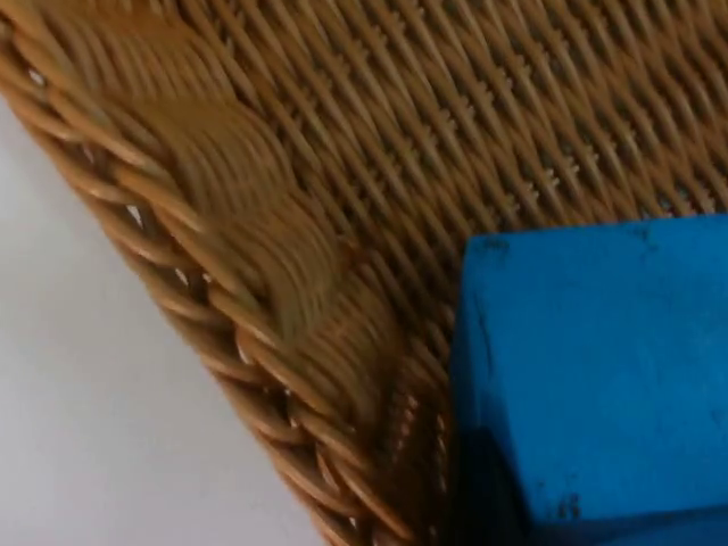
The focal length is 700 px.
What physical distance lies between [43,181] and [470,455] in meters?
0.14

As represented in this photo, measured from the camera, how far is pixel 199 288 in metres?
0.13

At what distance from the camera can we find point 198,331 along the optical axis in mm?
128

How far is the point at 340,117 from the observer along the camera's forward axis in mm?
174

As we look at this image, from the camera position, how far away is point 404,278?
0.578ft

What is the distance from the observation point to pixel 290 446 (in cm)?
12.7

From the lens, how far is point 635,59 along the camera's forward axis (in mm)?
176

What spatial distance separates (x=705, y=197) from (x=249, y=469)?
0.440ft

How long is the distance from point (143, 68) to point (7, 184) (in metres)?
0.07

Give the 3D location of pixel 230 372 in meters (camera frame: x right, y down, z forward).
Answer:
(-0.025, 0.016, 0.127)

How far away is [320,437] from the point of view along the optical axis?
0.12 m

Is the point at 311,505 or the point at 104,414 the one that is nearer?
the point at 311,505

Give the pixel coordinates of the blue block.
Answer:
(592,377)

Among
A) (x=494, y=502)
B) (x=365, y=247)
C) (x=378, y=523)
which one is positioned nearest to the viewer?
(x=494, y=502)

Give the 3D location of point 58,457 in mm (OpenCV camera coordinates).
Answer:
(-78, 43, 177)

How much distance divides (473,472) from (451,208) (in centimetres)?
9.2

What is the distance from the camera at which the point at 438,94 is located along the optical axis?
0.579ft

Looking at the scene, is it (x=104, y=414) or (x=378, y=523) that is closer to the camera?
(x=378, y=523)
